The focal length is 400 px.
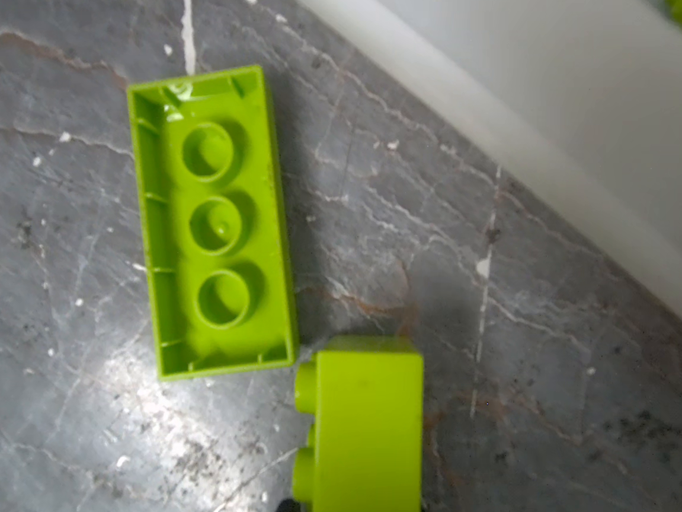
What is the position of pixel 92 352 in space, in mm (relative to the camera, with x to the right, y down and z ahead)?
(-66, 24, 106)

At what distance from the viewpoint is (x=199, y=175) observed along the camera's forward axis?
9.7cm

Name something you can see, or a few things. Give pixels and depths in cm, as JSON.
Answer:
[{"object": "lime green brick", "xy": [365, 429], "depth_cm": 6.9}]

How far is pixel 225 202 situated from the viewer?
0.096 metres

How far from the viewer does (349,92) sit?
0.107 meters

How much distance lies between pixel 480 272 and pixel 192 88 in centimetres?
8.1

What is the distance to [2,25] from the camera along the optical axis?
11.5 centimetres

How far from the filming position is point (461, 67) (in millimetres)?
71

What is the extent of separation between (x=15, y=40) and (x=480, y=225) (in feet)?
0.434

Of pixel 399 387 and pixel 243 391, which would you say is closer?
pixel 399 387

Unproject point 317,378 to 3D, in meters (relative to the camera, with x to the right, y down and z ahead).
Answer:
(-0.004, 0.021, 0.072)

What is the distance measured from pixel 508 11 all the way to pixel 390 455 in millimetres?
71

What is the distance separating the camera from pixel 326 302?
0.103m

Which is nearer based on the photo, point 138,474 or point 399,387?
point 399,387

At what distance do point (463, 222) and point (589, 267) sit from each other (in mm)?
34

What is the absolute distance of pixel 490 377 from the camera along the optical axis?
0.099 metres

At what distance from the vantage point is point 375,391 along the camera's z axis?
0.069m

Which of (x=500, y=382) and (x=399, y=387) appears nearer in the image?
(x=399, y=387)
